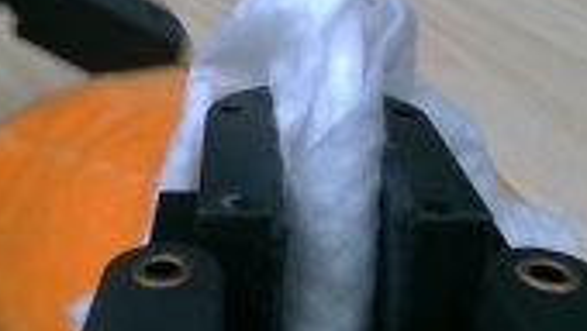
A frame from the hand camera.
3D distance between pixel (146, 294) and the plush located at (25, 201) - 2.0 inches
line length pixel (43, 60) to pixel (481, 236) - 9.9 inches
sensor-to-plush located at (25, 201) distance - 4.3 inches
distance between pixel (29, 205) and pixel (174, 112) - 1.1 inches
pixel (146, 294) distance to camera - 2.6 inches
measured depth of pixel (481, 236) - 2.9 inches
